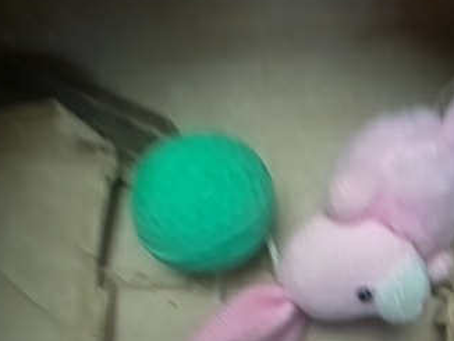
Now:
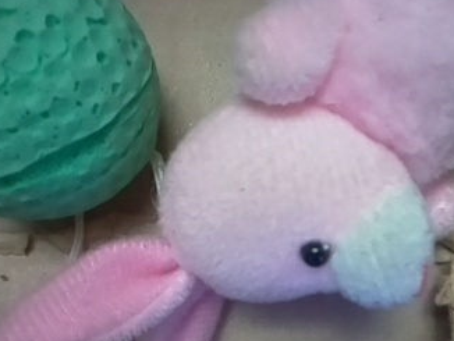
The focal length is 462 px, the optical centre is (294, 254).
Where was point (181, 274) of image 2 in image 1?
[289, 305]
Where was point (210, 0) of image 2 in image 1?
[296, 130]
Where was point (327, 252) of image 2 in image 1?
[371, 294]
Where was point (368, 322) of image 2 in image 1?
[395, 333]
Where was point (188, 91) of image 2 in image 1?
[283, 189]
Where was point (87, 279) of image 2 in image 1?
[240, 307]
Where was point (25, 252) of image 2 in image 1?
[186, 289]
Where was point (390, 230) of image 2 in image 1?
[405, 283]
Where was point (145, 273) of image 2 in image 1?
[270, 304]
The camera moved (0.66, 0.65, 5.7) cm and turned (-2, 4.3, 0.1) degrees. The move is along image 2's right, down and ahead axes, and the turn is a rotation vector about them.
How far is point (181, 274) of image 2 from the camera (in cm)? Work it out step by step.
Same point in image 1: (289, 305)
Lens distortion: small
Corrected for the turn = (289, 305) rotated by (2, -4.3, -0.1) degrees = (254, 289)
Shift in x = 254 - 181 = 73 px
Pixels from centre = 254 - 294 = -40 px
Depth = (focal length × move right - pixels from centre × move ahead) / shift = (462 × 0.66 - (-40) × 5.7) / 73 = (304.92 - (-228)) / 73 = 532.92 / 73 = 7.3 cm
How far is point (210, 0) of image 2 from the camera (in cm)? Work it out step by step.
Same point in image 1: (296, 130)
Lens distortion: too large to triangulate
Depth ≈ 9.3 cm
